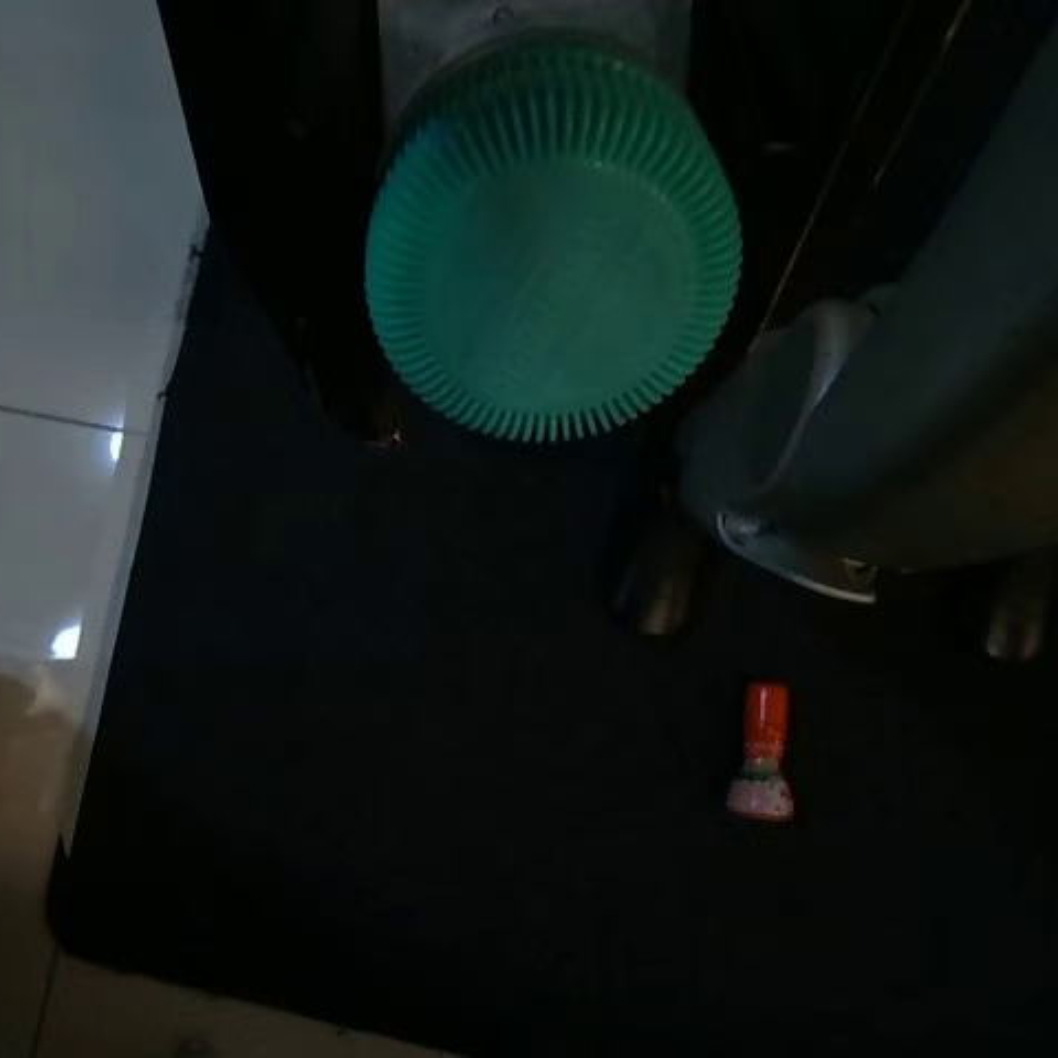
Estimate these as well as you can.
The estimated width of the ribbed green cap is 3 centimetres.
